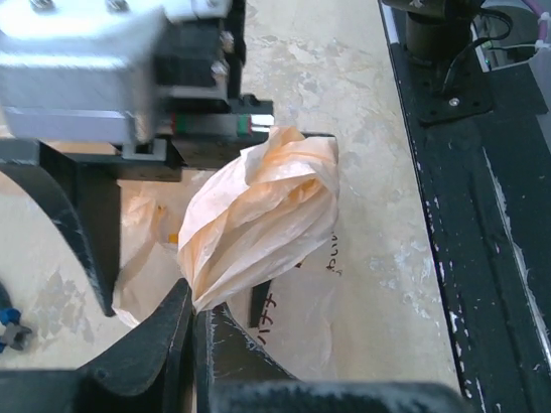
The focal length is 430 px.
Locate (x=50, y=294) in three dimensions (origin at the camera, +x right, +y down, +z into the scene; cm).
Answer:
(-28.0, 11.0, 50.4)

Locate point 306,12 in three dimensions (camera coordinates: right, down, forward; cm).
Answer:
(4.1, -26.8, 61.6)

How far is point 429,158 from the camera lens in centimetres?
46.3

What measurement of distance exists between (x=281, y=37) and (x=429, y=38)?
0.212 metres

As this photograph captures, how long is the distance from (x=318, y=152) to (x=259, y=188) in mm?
17

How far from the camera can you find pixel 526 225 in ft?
1.326

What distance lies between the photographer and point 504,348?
1.206 ft

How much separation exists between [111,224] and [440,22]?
0.378m

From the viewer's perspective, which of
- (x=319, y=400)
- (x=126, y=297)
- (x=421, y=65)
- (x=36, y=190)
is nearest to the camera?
(x=319, y=400)

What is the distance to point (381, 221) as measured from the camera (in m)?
0.448

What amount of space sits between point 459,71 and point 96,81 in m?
0.470

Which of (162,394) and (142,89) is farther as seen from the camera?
(142,89)

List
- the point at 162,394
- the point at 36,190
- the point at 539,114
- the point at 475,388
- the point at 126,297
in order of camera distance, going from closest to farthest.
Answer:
the point at 162,394
the point at 36,190
the point at 126,297
the point at 475,388
the point at 539,114

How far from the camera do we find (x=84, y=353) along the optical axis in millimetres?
456

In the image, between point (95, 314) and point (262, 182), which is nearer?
point (262, 182)

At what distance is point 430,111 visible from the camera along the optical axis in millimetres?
479

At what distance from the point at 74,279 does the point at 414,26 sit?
477mm

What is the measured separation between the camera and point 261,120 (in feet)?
0.539

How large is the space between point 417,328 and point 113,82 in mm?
361

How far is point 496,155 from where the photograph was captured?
442 mm

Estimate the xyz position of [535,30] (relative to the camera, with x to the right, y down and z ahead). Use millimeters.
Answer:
(271, -185, 496)

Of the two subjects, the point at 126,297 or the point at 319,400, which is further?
the point at 126,297

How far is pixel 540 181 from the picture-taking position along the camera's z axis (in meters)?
0.419
